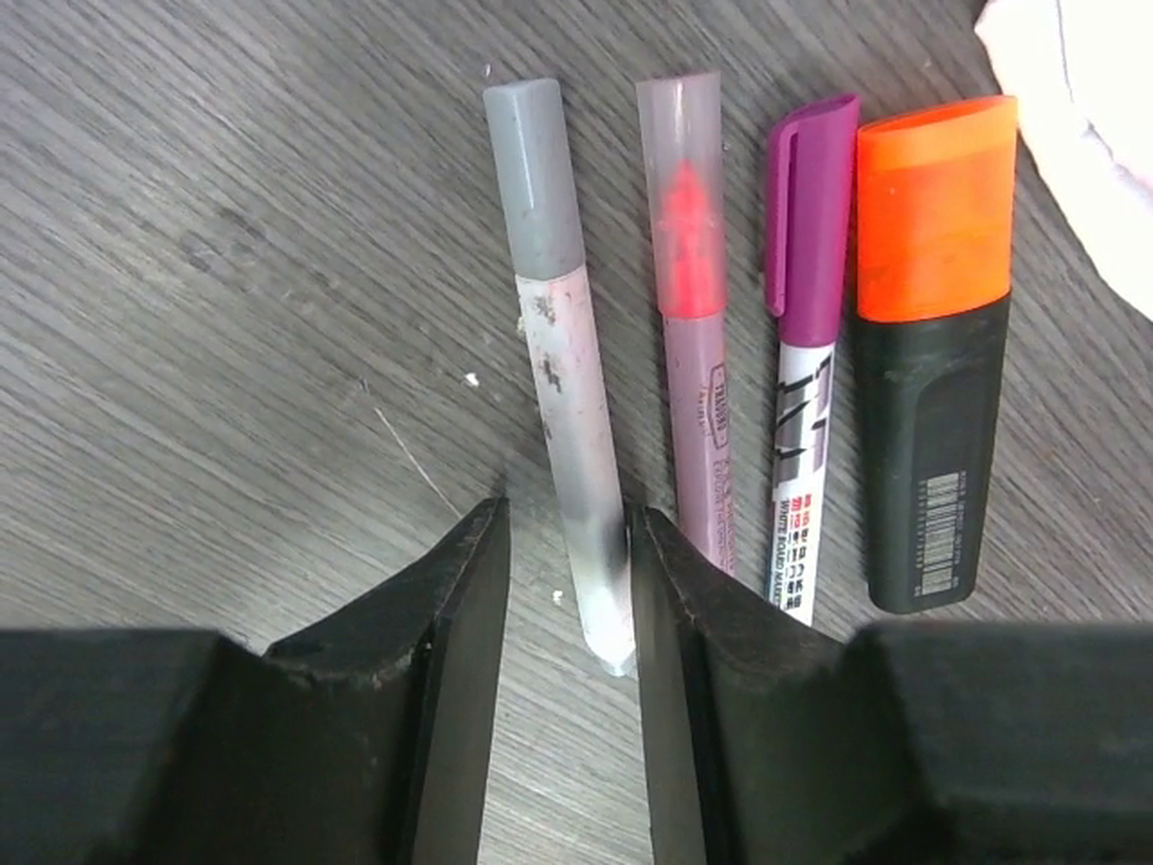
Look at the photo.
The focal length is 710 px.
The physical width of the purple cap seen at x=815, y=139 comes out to 1.3 cm.
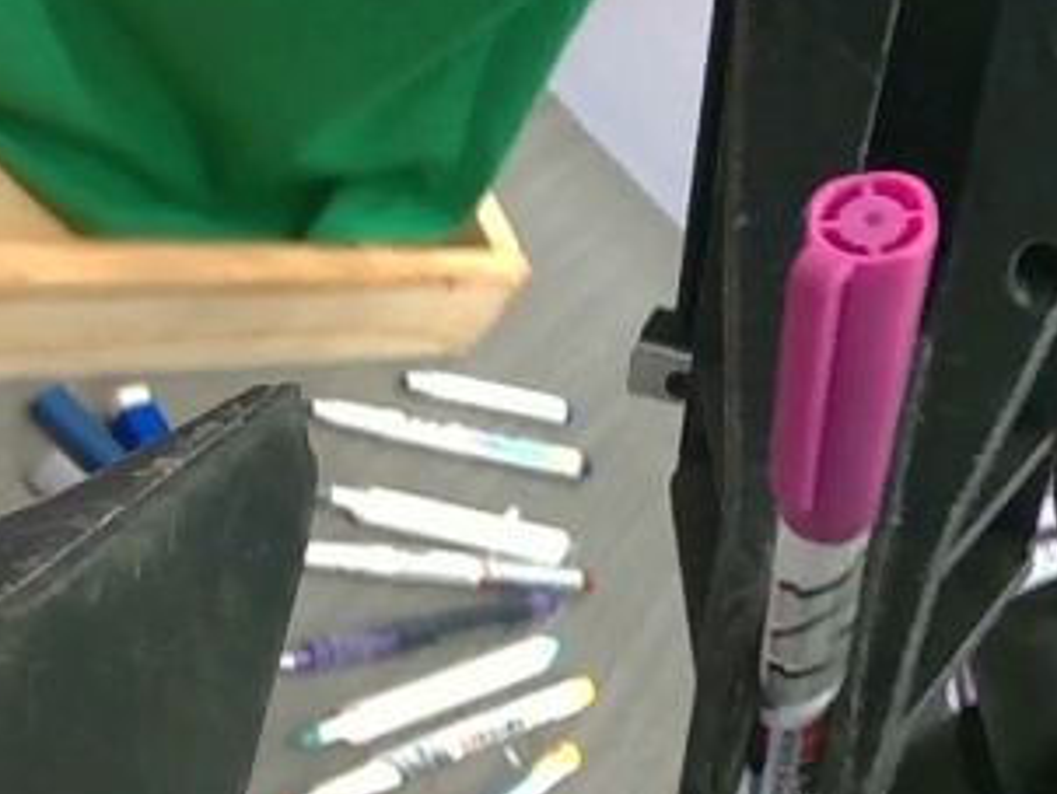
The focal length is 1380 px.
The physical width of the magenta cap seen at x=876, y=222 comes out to 1.3 cm.
